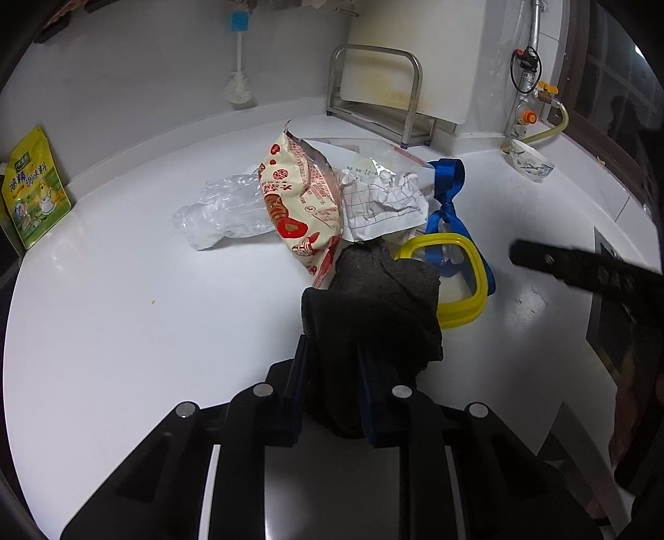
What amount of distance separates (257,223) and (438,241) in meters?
0.130

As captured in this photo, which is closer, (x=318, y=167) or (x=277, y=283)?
(x=318, y=167)

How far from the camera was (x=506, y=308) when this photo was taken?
0.184m

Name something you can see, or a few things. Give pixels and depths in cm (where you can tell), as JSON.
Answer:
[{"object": "blue strap", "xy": [447, 187], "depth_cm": 17.1}, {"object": "patterned bowl", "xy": [530, 160], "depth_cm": 36.4}, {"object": "metal rack", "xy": [374, 95], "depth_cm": 36.3}, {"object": "white brush", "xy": [239, 83], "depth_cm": 31.8}, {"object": "green seasoning pouch", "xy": [35, 187]}, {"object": "yellow ring lid", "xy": [452, 282]}]

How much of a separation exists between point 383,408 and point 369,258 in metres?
0.085

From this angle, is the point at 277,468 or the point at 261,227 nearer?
the point at 277,468

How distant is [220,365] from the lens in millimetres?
139

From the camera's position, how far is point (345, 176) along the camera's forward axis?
5.55 inches

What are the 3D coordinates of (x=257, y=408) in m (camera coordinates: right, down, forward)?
(-0.022, 0.039, 0.067)

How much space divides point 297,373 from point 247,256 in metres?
0.135

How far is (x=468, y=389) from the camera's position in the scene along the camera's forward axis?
0.139m

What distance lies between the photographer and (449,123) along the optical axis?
362 mm

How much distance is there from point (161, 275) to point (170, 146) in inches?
11.85

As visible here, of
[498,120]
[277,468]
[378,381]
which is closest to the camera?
[378,381]

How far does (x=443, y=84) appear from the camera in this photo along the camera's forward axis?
265 mm

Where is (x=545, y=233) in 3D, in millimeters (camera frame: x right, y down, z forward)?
(315, -67, 274)

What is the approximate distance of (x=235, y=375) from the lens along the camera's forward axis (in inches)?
5.39

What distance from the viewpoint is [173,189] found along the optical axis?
0.259m
